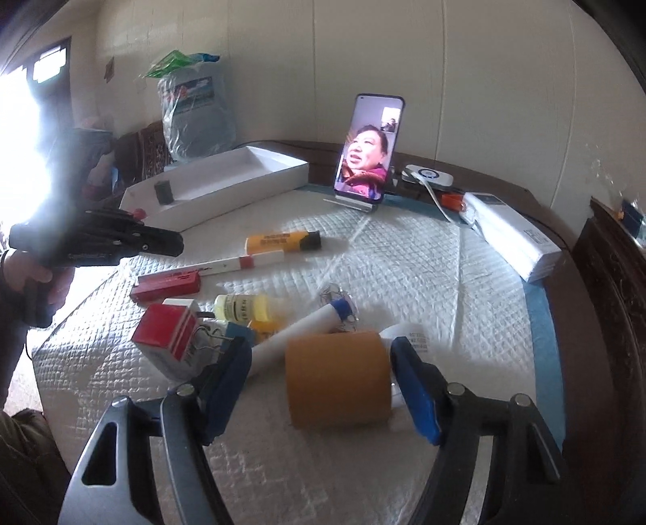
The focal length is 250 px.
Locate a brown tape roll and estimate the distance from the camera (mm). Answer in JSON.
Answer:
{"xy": [337, 380], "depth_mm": 101}

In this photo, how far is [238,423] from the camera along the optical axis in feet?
0.41

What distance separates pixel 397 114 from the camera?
10.69 inches

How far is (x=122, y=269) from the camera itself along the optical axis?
23.9 centimetres

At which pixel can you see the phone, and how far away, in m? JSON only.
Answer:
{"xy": [370, 150], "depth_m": 0.302}

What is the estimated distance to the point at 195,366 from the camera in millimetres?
137

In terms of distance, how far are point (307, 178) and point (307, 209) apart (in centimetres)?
9.6

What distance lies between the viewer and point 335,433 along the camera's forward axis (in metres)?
0.12

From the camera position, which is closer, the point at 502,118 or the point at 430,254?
the point at 430,254

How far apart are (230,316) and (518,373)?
0.23 meters

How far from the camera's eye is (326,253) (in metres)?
0.25

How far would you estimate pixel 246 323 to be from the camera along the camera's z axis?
0.17 m

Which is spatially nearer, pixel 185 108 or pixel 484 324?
pixel 484 324

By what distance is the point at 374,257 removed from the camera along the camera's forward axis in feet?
0.79

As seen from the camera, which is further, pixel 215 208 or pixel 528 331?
pixel 215 208

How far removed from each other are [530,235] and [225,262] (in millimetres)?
337

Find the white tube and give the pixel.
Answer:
(298, 331)

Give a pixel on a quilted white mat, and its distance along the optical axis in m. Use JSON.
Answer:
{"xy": [404, 259], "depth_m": 0.243}

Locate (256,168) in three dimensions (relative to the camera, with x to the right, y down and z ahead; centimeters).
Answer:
(-13.9, -22.4, 48.9)

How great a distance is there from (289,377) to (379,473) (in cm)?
7.7

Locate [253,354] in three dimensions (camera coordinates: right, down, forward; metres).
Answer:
(-0.041, 0.049, 0.141)
